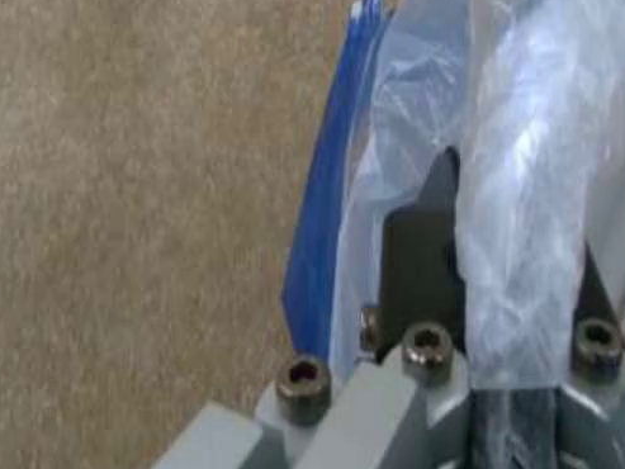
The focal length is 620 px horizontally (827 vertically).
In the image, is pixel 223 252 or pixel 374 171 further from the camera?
pixel 223 252

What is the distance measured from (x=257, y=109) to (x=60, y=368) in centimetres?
17.8

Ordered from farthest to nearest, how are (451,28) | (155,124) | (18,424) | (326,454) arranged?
(155,124)
(18,424)
(451,28)
(326,454)

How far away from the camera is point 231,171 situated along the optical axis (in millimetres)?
443

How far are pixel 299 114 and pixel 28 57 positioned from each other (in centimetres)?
18.6

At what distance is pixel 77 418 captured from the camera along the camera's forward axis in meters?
0.390

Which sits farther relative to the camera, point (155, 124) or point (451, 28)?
point (155, 124)

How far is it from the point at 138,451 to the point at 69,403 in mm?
46

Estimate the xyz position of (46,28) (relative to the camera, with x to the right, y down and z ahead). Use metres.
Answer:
(-0.184, -0.109, 0.467)

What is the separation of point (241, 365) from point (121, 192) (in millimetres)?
120

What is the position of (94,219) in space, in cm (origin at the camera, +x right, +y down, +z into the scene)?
(-13.7, -0.7, 42.7)

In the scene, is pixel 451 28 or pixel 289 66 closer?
pixel 451 28

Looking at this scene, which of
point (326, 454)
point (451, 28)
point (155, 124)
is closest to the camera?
point (326, 454)

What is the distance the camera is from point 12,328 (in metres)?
0.404

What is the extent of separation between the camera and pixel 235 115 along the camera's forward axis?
456mm

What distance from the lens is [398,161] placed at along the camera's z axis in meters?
0.154

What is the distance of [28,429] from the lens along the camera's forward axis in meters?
0.388

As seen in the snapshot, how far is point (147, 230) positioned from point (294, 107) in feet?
0.394

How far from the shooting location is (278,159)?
44.8 centimetres

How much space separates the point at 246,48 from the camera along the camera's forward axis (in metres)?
0.474

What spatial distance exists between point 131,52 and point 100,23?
28 millimetres

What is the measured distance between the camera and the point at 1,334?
40.3cm

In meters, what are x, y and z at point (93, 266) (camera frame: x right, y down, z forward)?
(-0.135, 0.015, 0.418)
